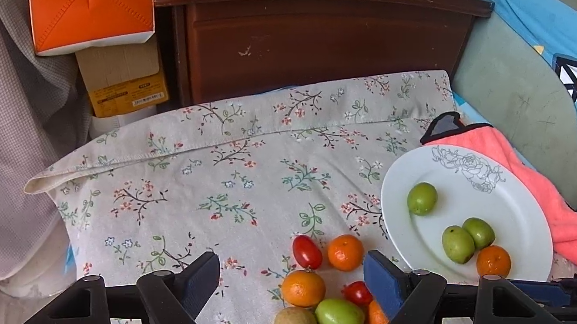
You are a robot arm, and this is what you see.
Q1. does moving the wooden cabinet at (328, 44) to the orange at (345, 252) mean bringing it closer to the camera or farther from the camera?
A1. closer

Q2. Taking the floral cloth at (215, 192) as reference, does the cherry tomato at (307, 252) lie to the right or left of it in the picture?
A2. right

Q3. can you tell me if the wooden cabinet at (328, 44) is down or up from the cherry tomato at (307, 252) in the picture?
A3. up

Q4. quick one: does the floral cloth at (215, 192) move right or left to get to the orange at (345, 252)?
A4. right

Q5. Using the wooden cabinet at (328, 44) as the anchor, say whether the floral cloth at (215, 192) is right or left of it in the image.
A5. left

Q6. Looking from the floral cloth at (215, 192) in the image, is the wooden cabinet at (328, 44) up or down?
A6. up

